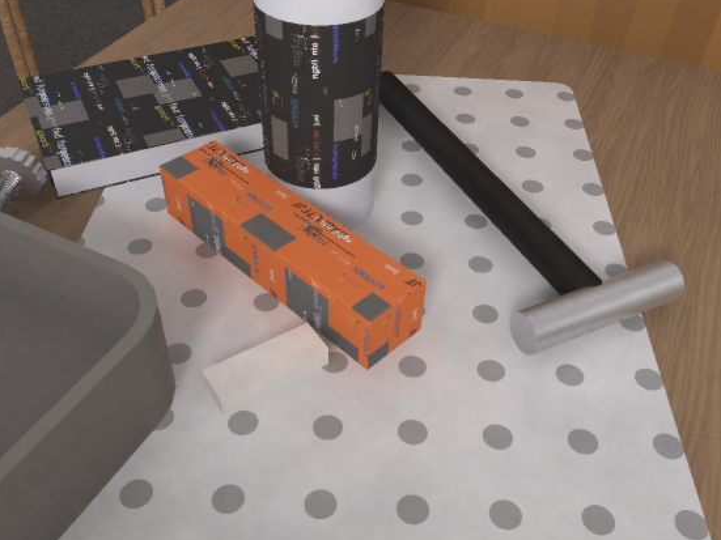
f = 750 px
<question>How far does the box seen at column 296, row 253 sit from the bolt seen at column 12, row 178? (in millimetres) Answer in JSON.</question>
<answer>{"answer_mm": 218}</answer>
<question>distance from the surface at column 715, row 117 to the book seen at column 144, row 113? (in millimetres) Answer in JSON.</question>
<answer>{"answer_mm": 473}</answer>
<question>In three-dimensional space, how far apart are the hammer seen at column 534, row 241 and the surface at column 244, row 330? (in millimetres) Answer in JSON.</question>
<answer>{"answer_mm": 192}</answer>
